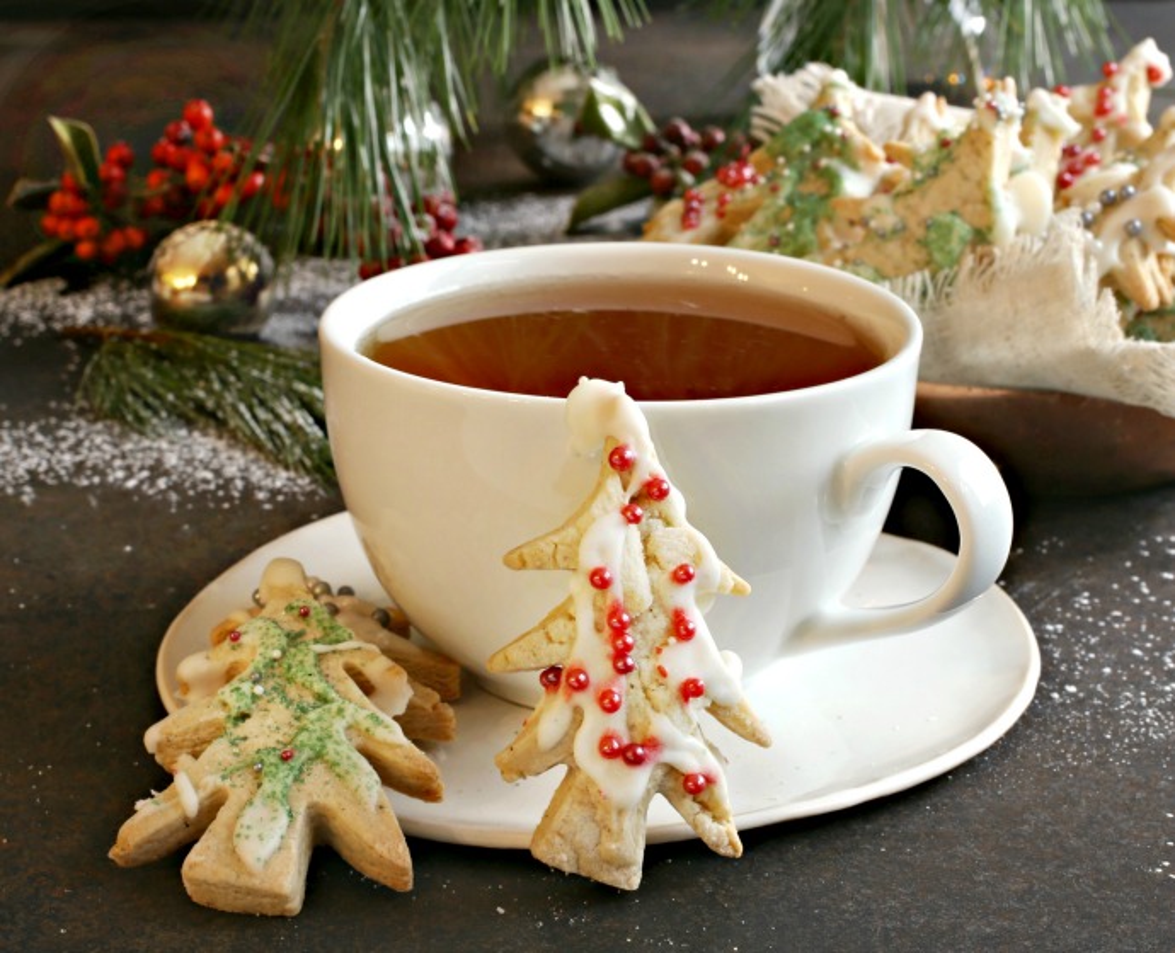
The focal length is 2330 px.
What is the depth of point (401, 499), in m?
0.40
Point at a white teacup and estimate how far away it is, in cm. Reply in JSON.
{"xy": [714, 453], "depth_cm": 38.3}
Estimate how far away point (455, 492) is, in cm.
39.0
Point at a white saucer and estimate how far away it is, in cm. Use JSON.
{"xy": [802, 705], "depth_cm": 41.7}
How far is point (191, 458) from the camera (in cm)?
55.2
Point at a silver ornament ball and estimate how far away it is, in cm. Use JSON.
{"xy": [212, 279], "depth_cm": 61.6}
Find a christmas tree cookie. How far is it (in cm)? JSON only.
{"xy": [627, 661], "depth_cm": 36.5}
